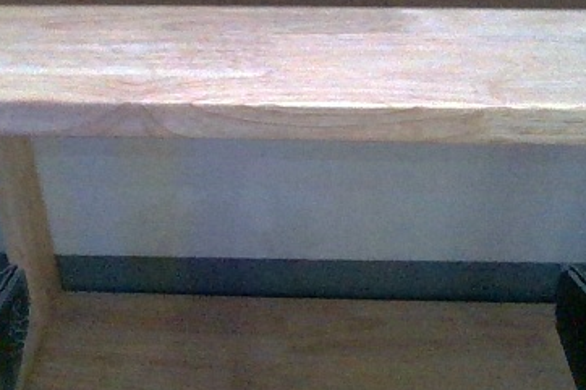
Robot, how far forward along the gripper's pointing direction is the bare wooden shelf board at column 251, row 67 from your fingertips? 180 millimetres.
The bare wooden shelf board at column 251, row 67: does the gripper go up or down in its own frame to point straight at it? Down.
